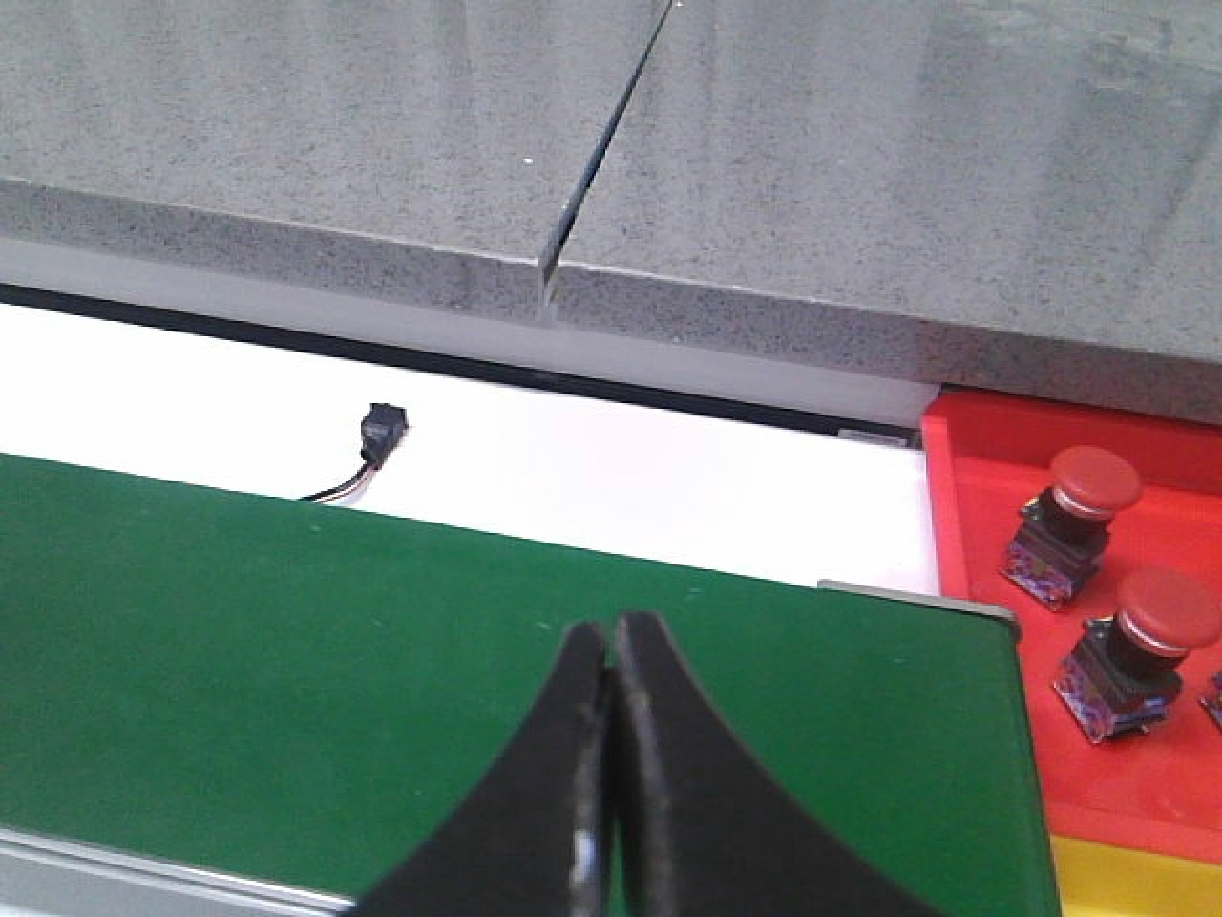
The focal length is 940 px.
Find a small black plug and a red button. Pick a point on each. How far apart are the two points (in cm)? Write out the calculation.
Small black plug: pixel (384, 425), depth ≈ 51.5 cm
Red button: pixel (1096, 478), depth ≈ 41.6 cm
Difference across the image ≈ 33.7 cm
Depth difference = 51.5 − 41.6 = 9.9 cm
Total distance = √(difference across the image² + depth difference²) = √(33.7² + 9.9²) = 35.1 cm
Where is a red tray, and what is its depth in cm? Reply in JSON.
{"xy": [1138, 791], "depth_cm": 38.8}
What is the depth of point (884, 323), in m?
0.479
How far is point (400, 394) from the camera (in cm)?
55.3
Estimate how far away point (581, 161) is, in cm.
57.5
